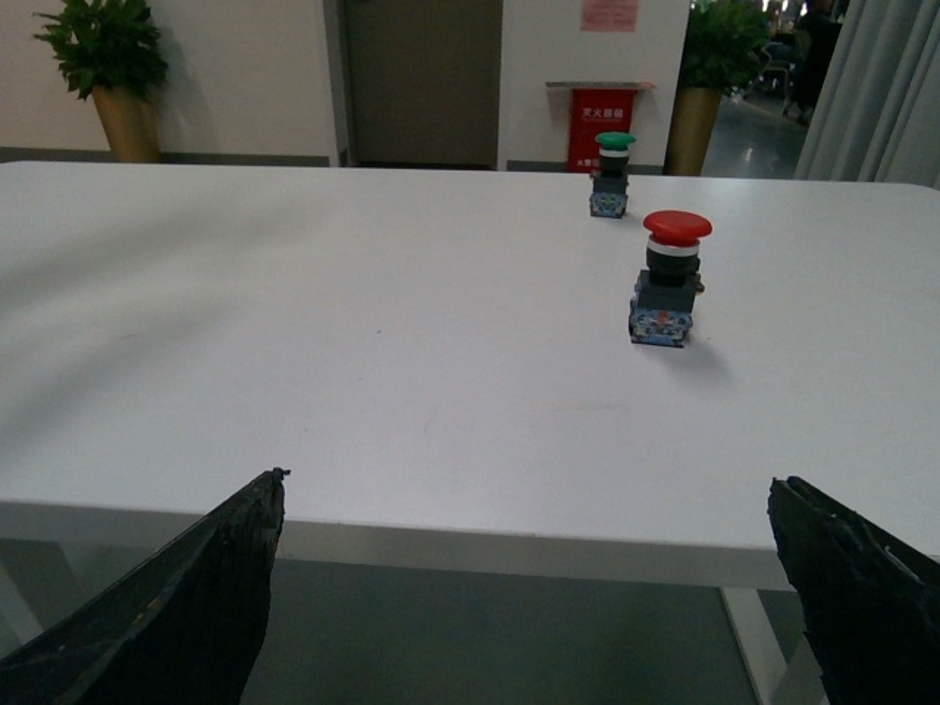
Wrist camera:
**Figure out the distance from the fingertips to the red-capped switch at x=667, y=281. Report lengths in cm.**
28.0 centimetres

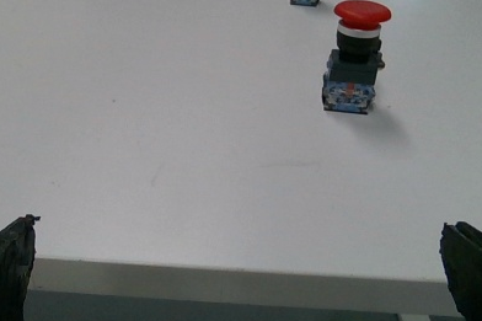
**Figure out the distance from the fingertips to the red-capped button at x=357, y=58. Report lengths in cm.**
28.1 centimetres

